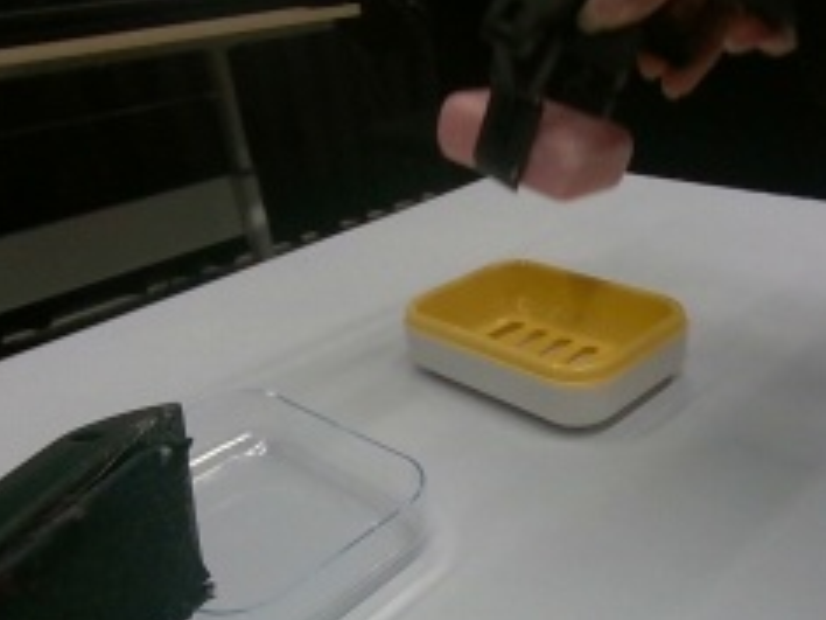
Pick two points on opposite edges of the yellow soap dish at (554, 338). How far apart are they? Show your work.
Physical size ≈ 13.7 cm
Edge pixels: (411, 307), (669, 374)
Size in the image = √((669 - 411)² + (374 - 307)²) = 267 px
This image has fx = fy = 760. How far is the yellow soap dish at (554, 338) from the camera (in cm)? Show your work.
Depth = focal length × physical size / size in the image = 760 × 13.7 / 267 = 39.0 cm
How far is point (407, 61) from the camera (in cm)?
212.7
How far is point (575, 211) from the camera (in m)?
0.630
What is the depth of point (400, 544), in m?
0.287
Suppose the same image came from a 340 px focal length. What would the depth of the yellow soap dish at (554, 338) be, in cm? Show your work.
Depth = focal length × physical size / size in the image = 340 × 13.7 / 267 = 17.4 cm
